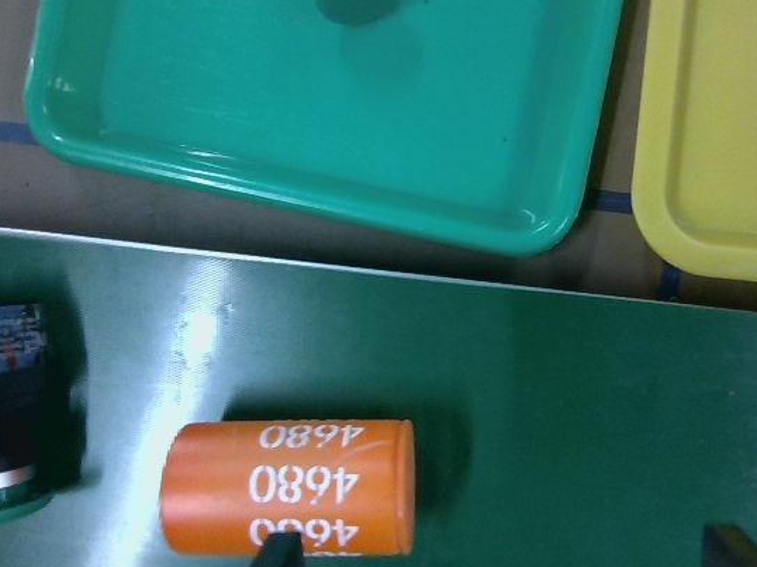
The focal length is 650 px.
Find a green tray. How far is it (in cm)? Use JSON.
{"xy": [436, 120], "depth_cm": 30.8}
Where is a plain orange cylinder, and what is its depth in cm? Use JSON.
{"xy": [332, 481], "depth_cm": 20.2}
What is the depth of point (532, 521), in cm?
24.7
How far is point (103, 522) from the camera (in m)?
0.248
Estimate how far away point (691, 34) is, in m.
0.305
